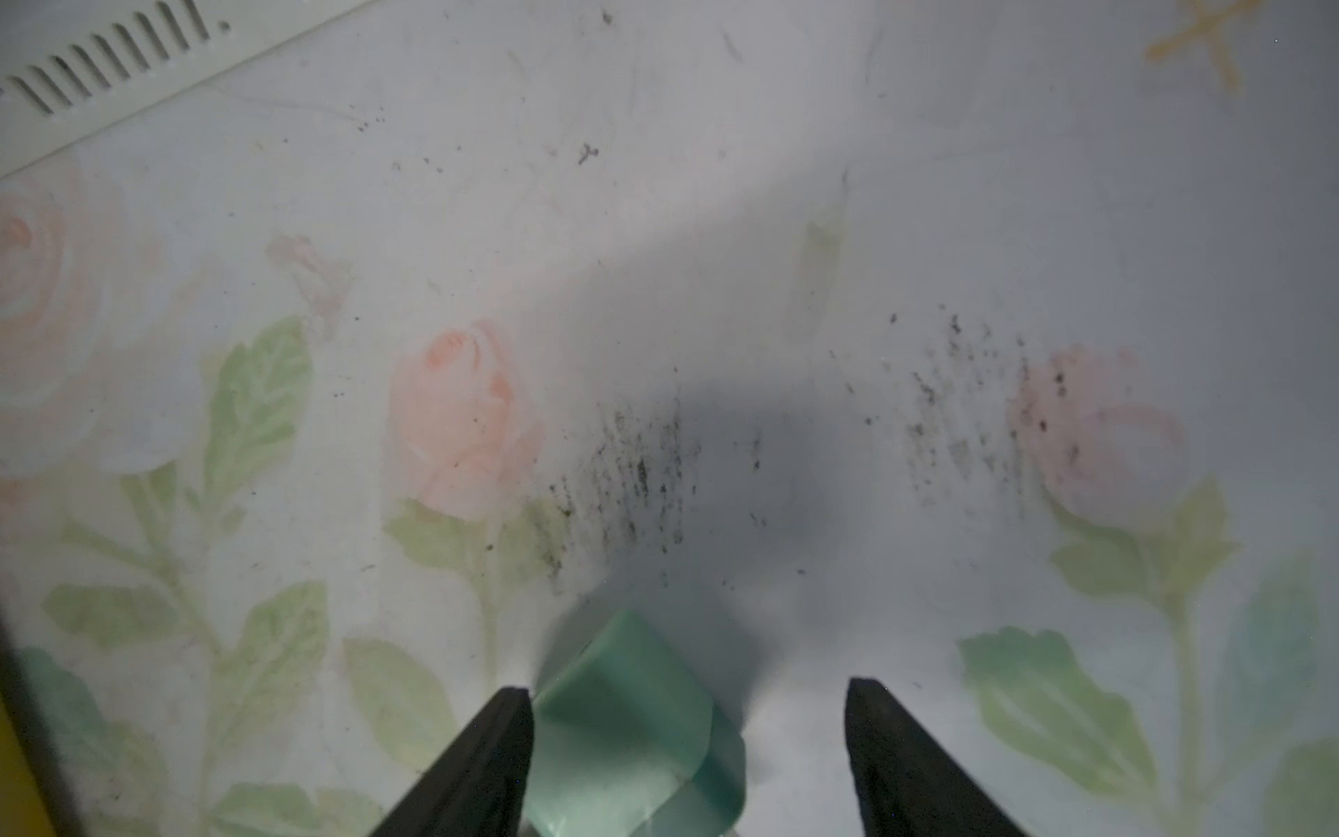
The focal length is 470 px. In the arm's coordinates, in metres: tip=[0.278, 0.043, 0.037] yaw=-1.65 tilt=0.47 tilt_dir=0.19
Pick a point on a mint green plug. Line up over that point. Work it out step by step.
Mint green plug: pixel (639, 748)
Spot straight below the gripper: (690, 635)
Error right in the image ≈ -0.008 m
Error up in the image ≈ -0.012 m
Image right, in the arm's axes = (cos(yaw), sin(yaw)) = (cos(-1.65), sin(-1.65)) = (-0.079, -0.997)
Image up, in the arm's axes = (-sin(yaw), cos(yaw)) = (0.997, -0.079)
Move = error right × image right + error up × image up = -0.008 × (-0.079, -0.997) + (-0.012) × (0.997, -0.079) = (-0.011, 0.009) m
New position = tip + move = (0.278, 0.043) + (-0.011, 0.009) = (0.267, 0.052) m
Distance to move = √((-0.011)² + 0.009²) = 0.014 m
Already lined up (within 0.02 m)? 0.014 < 0.02, so yes
